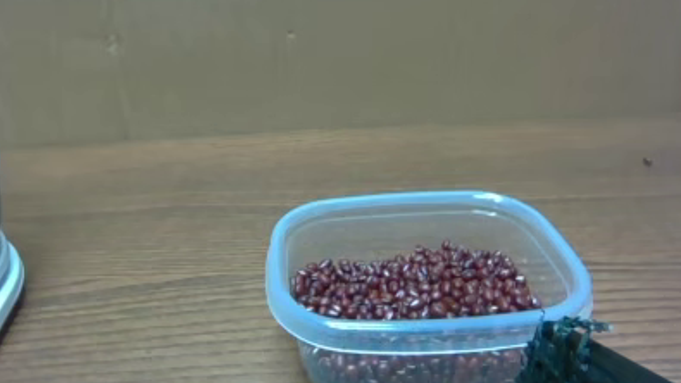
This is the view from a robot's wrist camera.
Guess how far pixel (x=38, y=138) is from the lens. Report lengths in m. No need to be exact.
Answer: 0.61 metres
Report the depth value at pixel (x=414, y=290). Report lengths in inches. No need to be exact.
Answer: 13 inches
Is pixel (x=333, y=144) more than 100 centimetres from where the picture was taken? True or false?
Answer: false
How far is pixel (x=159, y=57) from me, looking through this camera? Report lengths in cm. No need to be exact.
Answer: 57 centimetres
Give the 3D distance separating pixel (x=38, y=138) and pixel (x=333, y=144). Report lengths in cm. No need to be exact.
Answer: 34 centimetres
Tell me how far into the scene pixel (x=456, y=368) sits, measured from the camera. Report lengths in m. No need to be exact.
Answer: 0.28 metres
